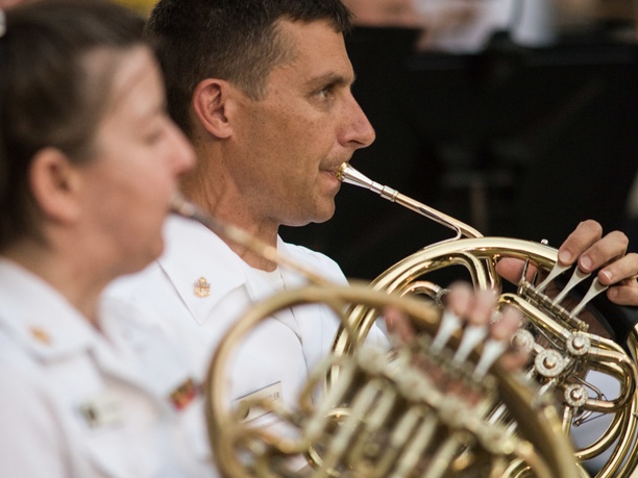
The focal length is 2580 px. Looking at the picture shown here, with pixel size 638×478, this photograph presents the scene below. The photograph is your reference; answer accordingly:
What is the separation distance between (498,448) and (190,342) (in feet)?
3.34

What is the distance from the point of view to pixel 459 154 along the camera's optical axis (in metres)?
5.31

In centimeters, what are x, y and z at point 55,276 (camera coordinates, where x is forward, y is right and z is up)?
(297, -30, -4)

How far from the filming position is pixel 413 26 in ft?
15.9

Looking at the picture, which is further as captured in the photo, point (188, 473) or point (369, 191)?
point (369, 191)

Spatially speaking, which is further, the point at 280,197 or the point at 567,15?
the point at 567,15

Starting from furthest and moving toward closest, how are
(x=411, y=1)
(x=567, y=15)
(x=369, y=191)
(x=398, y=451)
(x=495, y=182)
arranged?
(x=567, y=15) → (x=411, y=1) → (x=495, y=182) → (x=369, y=191) → (x=398, y=451)

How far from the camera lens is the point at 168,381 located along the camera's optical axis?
3130 millimetres

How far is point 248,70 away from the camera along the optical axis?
391 cm

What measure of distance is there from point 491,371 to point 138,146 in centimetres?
47

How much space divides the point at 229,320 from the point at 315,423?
4.06 ft

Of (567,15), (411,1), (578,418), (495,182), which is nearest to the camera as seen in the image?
(578,418)

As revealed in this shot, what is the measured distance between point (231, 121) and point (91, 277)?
99 cm

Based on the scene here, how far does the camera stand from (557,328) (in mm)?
3706

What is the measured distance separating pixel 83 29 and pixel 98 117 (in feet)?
0.35

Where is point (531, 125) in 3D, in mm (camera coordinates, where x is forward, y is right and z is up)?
(5394, 443, 237)

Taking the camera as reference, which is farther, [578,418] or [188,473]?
[578,418]

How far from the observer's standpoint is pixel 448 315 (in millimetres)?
2839

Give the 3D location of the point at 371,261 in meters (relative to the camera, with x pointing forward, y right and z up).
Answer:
(4.67, 0.10, -0.04)

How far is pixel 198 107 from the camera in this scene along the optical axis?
397 cm

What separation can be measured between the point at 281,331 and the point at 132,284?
0.83 feet

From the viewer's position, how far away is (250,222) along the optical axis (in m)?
4.00

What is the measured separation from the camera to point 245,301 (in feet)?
12.9
